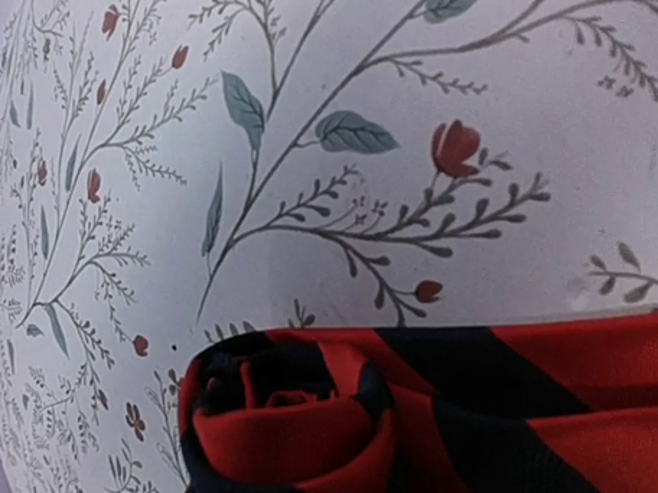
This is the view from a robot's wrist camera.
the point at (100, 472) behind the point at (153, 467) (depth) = 41 millimetres
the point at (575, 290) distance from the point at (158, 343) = 144 millimetres
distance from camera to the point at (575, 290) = 85 millimetres
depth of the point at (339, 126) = 115 millimetres
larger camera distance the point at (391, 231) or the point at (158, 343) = the point at (158, 343)
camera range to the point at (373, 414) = 78 millimetres
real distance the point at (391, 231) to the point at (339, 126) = 28 millimetres
